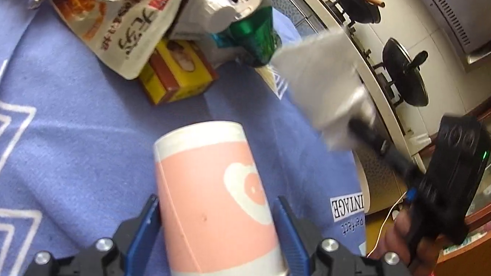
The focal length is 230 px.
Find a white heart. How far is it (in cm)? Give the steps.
Location: (238, 192)
Endpoints: (235, 162), (254, 219)
Size in pixels = √((254 - 235)² + (219 - 162)²) = 60 px
Real size ≈ 2.8 cm
Distance = focal length · real size / size in pixels = 230 · 2.8 / 60 = 10.7 cm
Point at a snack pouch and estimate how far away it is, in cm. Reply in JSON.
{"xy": [122, 16], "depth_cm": 13.0}
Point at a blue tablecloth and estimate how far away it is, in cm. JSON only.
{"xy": [31, 144], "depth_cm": 9.6}
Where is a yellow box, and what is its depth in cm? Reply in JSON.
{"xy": [177, 74], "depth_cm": 15.0}
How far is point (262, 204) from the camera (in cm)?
10.8
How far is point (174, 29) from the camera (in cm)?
14.8
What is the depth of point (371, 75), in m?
0.573
